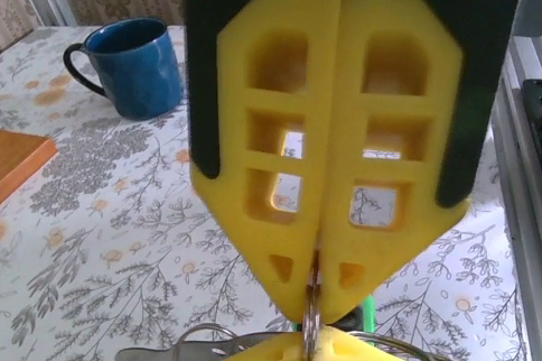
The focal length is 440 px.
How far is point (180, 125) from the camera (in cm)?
48.2
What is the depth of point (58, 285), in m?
0.337
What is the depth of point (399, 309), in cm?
29.5
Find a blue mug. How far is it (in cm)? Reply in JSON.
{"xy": [131, 53], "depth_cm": 43.3}
